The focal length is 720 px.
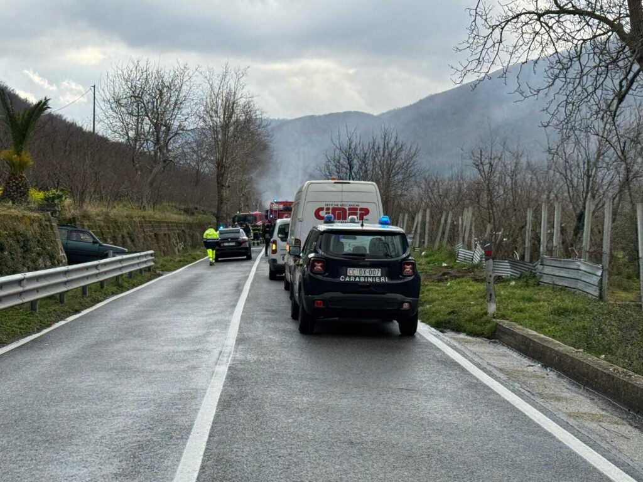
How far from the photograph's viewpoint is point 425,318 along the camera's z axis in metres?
12.5

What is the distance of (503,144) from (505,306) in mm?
16682

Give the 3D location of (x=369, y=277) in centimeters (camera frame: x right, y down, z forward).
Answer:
(67, 50, 1007)

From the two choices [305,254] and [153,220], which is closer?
[305,254]

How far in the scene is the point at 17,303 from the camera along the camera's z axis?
1113cm

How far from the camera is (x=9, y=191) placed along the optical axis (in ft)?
70.5

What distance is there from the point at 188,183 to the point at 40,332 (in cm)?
6319

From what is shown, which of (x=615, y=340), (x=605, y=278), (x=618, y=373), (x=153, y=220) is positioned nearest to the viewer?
(x=618, y=373)

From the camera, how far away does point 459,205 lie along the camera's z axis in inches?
1188

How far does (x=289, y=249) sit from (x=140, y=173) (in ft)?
137

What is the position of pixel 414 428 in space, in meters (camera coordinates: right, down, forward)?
(0.70, 1.41, 5.44)

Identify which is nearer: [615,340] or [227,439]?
[227,439]

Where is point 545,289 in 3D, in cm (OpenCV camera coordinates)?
(443, 95, 1423)

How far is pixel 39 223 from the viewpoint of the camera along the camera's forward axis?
18.8 meters

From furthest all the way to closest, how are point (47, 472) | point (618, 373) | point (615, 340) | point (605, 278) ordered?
point (605, 278), point (615, 340), point (618, 373), point (47, 472)

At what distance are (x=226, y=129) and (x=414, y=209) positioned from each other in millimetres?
26945

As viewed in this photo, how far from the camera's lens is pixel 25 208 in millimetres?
20188

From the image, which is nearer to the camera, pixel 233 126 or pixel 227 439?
pixel 227 439

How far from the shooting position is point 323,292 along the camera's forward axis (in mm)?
10055

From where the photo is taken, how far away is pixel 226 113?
189 ft

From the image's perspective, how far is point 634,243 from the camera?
18484 mm

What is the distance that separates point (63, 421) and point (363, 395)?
257 cm

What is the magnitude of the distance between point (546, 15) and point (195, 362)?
8951 mm
